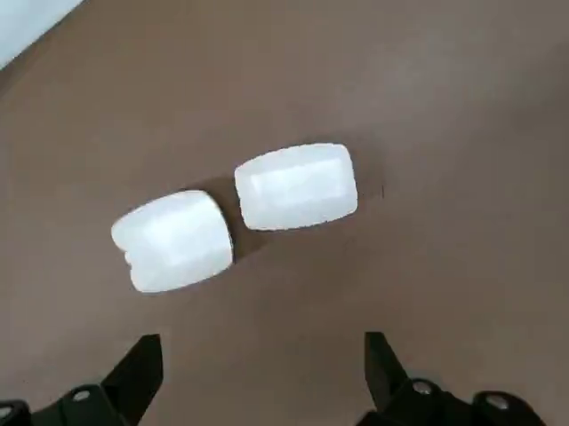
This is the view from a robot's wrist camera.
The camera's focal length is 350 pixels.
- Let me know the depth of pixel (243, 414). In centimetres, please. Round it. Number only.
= 50
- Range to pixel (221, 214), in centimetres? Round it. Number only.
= 41
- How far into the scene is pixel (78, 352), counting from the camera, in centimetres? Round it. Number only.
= 54
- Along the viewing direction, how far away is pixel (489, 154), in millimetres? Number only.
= 374
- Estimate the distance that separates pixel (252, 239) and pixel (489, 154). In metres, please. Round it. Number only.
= 0.29
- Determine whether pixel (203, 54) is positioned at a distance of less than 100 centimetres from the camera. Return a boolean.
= true
